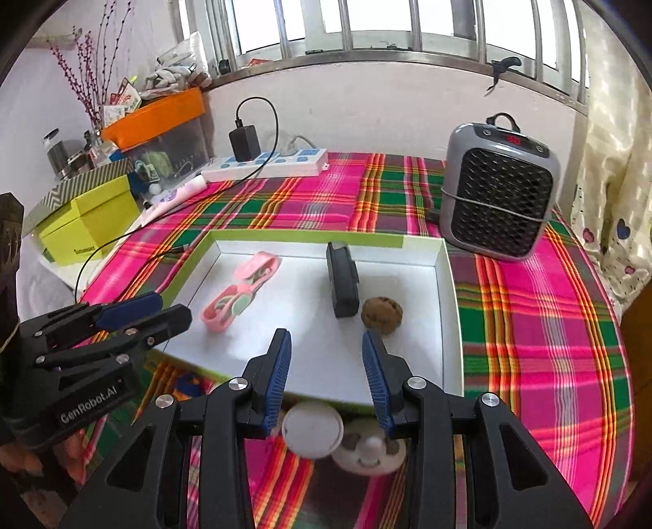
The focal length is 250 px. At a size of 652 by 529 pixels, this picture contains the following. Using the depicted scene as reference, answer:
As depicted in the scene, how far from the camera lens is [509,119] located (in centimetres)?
16.9

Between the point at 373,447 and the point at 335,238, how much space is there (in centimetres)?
17.3

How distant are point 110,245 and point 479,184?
554mm

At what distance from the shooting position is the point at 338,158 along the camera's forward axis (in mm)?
446

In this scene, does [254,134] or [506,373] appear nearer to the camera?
[506,373]

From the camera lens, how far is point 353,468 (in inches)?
4.24

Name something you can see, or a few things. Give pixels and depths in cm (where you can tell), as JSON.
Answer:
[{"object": "grey fan heater", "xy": [501, 204], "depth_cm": 18.0}, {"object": "brown walnut", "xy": [382, 311], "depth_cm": 17.3}, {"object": "yellow-green box", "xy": [86, 220]}, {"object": "black block", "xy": [342, 279], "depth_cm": 19.5}, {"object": "pink case", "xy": [241, 291], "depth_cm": 21.3}, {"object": "white round toy", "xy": [314, 431], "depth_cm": 11.6}]

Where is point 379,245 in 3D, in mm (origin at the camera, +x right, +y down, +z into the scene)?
(50, -25, 223)

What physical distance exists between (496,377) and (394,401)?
135mm

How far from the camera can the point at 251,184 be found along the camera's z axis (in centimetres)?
40.7

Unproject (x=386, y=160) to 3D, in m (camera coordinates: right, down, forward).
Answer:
(0.114, -0.209, 0.423)

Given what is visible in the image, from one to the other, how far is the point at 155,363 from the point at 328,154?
462 millimetres

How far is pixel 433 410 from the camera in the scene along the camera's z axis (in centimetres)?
6.3

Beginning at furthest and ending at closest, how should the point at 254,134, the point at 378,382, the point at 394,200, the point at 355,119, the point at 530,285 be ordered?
1. the point at 355,119
2. the point at 254,134
3. the point at 394,200
4. the point at 530,285
5. the point at 378,382

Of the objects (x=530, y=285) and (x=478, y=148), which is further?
(x=530, y=285)

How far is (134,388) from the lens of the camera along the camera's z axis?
0.251 feet

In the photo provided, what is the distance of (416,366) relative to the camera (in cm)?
16.5

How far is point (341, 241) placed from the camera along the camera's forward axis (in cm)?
22.7
